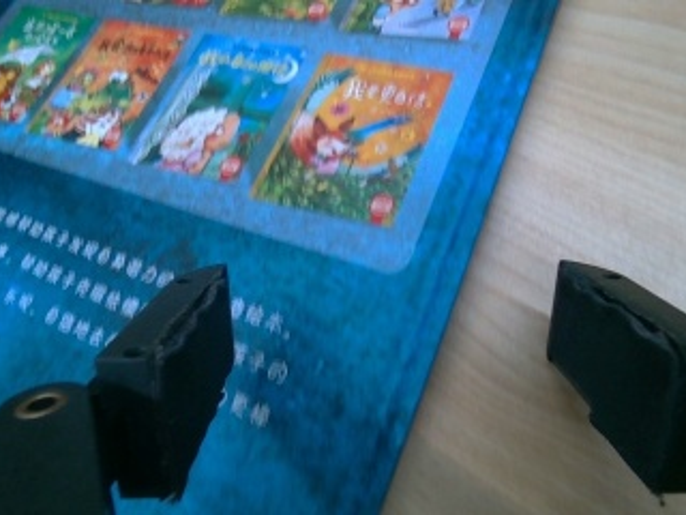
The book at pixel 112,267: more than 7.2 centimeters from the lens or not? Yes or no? yes
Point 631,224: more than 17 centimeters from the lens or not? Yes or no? no
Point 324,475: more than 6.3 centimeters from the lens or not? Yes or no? yes
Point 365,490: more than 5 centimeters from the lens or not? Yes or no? yes
